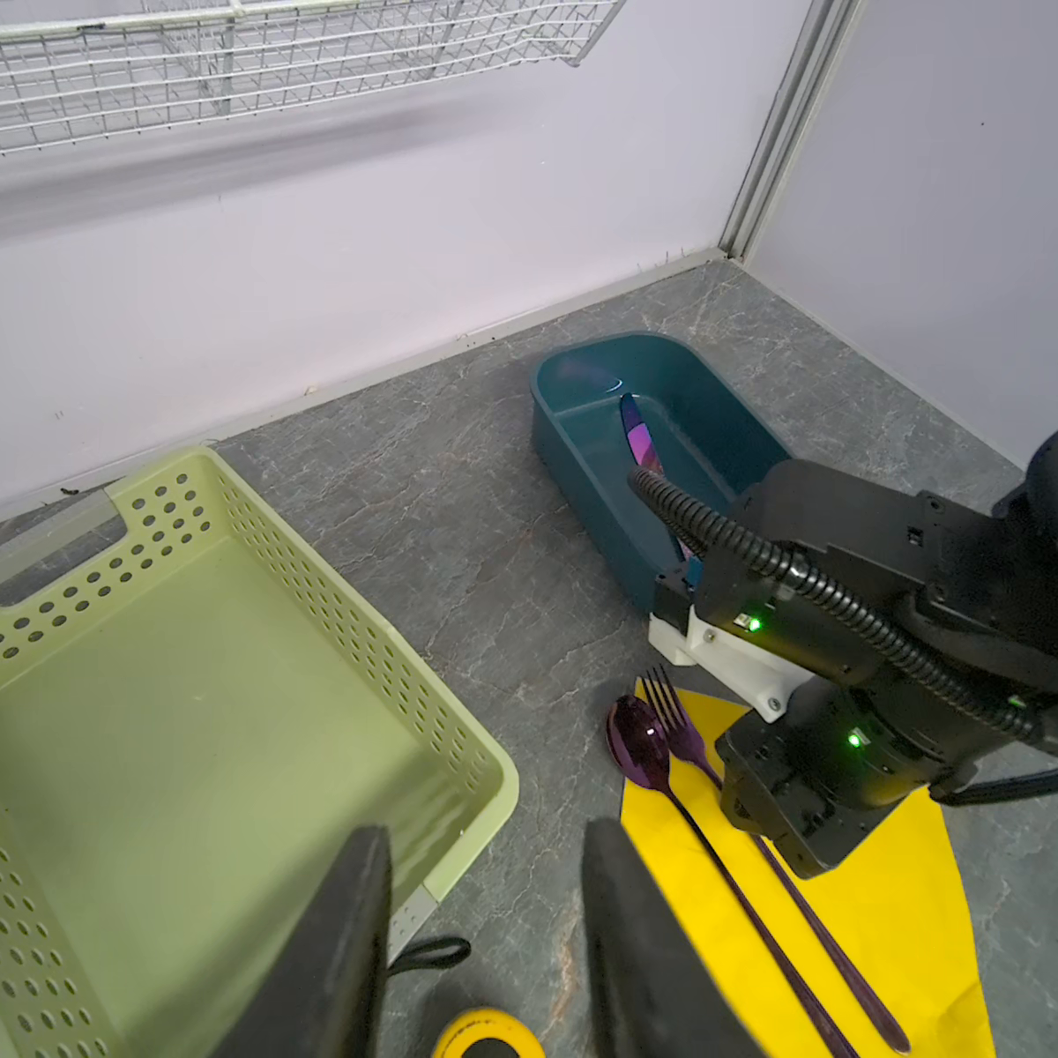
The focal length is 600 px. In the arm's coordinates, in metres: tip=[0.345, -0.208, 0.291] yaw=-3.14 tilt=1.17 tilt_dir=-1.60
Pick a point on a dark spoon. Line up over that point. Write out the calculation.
Dark spoon: at (633, 725)
Where the gripper would land: (437, 1002)
Error right in the picture ≈ 0.117 m
Error up in the picture ≈ 0.127 m
Picture right, in the arm's axes = (cos(yaw), sin(yaw)) = (cos(-3.14), sin(-3.14)) = (-1.000, -0.002)
Picture up, in the arm's axes = (-sin(yaw), cos(yaw)) = (0.002, -1.000)
Move = error right · picture right + error up · picture up = 0.117 · (-1.000, -0.002) + 0.127 · (0.002, -1.000) = (-0.117, -0.127) m
Goal = tip + move = (0.345, -0.208) + (-0.117, -0.127) = (0.228, -0.335) m
Length of the move = √((-0.117)² + (-0.127)²) = 0.173 m
Lined up before the move (within 0.02 m)? 0.173 ≥ 0.02, so no
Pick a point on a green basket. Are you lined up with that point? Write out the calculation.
Green basket: at (133, 743)
Where the gripper would land: (437, 1002)
Error right in the picture ≈ -0.188 m
Error up in the picture ≈ 0.118 m
Picture right, in the arm's axes = (cos(yaw), sin(yaw)) = (cos(-3.14), sin(-3.14)) = (-1.000, -0.002)
Picture up, in the arm's axes = (-sin(yaw), cos(yaw)) = (0.002, -1.000)
Move = error right · picture right + error up · picture up = -0.188 · (-1.000, -0.002) + 0.118 · (0.002, -1.000) = (0.188, -0.118) m
Goal = tip + move = (0.345, -0.208) + (0.188, -0.118) = (0.533, -0.326) m
Length of the move = √(0.188² + (-0.118)²) = 0.222 m
Lined up (within 0.02 m)? 0.222 ≥ 0.02, so no
